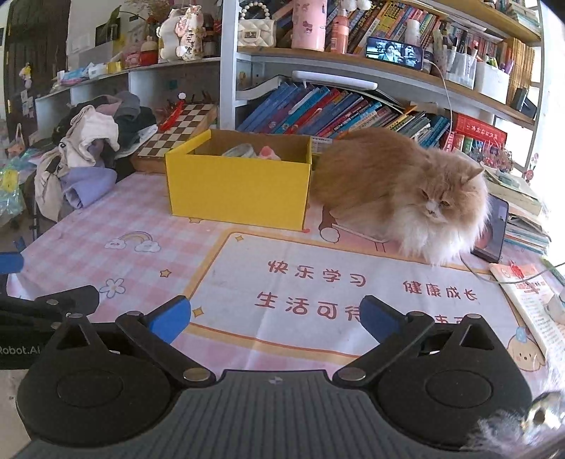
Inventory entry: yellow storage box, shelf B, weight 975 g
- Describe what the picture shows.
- A black gripper reaches over a table with a pink checked printed mat, where a fluffy cat sits beside a yellow box in front of shelves full of books.
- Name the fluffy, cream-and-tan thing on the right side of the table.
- A long-haired cat
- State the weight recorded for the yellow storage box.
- 975 g
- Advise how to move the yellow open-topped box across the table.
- Hold it by its sides and keep it upright so nothing inside spills out, staying clear of the cat.
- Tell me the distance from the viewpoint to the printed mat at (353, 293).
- 12.9 inches
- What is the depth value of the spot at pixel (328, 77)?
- 21.6 inches
